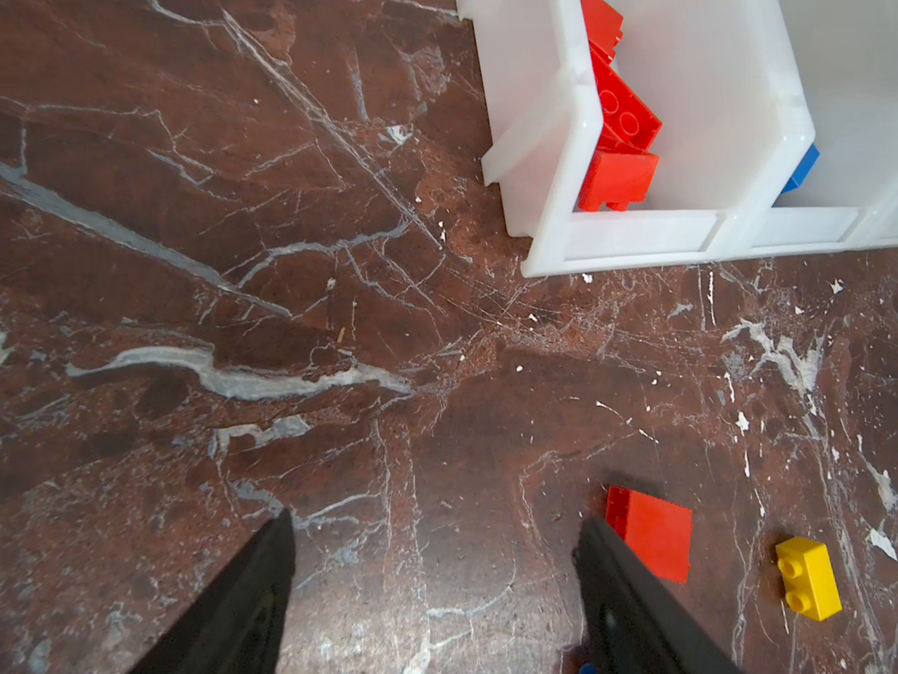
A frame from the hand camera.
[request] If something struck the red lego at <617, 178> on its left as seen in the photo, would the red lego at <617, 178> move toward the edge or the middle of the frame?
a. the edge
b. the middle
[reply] a
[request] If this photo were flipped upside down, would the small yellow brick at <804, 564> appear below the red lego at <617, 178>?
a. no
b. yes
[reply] a
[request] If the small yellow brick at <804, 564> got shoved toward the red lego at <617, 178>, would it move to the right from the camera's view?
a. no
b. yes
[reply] a
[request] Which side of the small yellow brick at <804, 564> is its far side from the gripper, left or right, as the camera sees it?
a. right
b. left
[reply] a
